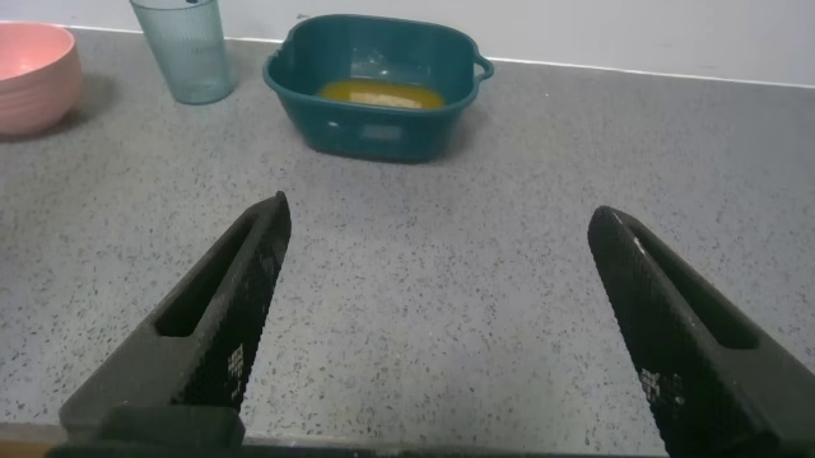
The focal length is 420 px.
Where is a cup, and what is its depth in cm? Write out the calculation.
Pixel: (187, 47)
Opposite edges: (154, 55), (223, 40)
Span in pixels = sqrt((223 - 154)^2 + (55 - 40)^2) = 71 px
Actual span: about 7.4 cm
Distance from the camera = focal length * actual span / span in pixels = 420 * 7.4 / 71 = 43.8 cm
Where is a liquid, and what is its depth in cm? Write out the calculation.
Pixel: (380, 93)
Opposite edges: (323, 88), (442, 99)
Span in pixels = sqrt((442 - 323)^2 + (99 - 88)^2) = 120 px
Actual span: about 14.9 cm
Distance from the camera = focal length * actual span / span in pixels = 420 * 14.9 / 120 = 52.1 cm
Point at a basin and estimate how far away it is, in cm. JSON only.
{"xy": [376, 127], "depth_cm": 37.9}
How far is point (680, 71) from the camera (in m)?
0.632
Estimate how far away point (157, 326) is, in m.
0.077
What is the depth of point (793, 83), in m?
0.635
